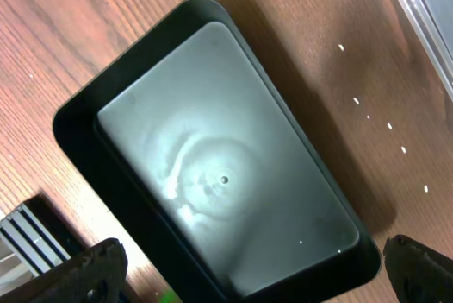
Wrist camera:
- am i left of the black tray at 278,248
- Yep.
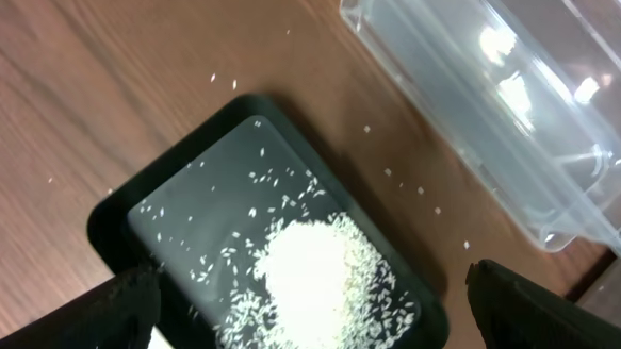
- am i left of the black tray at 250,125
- Nope.
